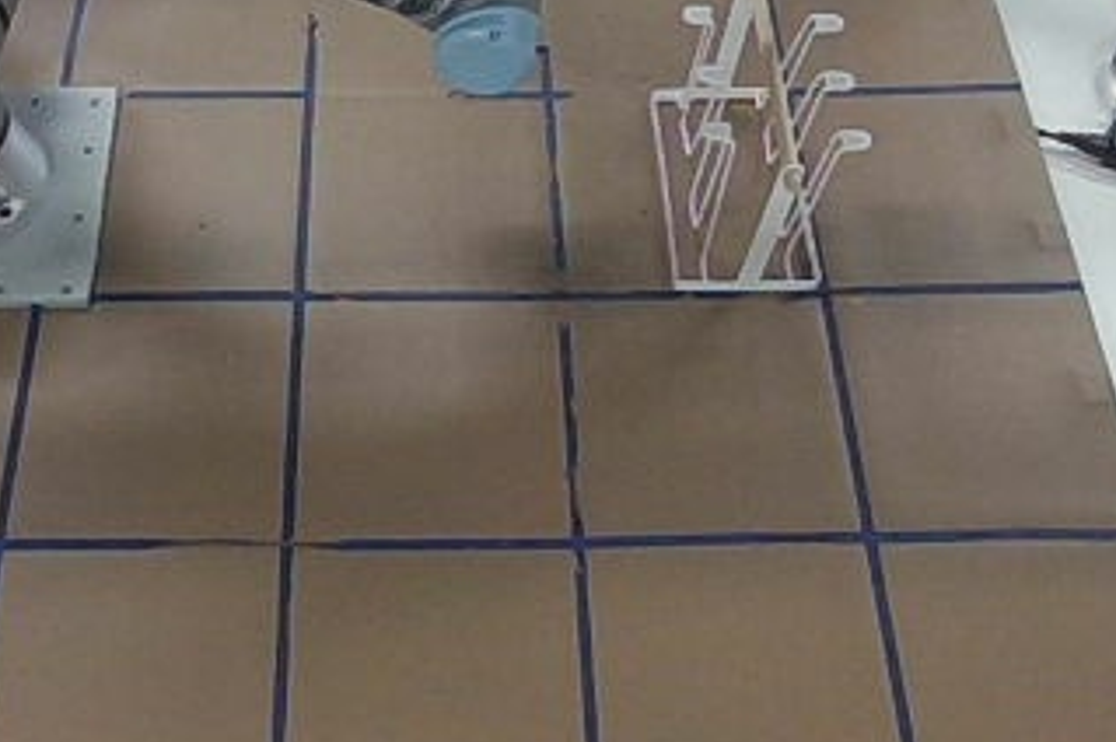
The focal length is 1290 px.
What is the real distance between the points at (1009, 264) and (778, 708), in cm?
48.4
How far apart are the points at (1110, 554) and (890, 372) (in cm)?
22.5
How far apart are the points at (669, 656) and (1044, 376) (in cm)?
42.9
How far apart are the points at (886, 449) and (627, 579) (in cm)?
25.4
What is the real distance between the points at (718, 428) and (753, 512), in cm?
8.2
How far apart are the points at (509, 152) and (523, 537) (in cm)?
40.2
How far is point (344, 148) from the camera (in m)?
1.263
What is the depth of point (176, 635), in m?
1.026
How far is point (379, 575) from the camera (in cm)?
105.1
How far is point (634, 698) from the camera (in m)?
1.000
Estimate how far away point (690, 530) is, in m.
1.063
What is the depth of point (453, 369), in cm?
114.4
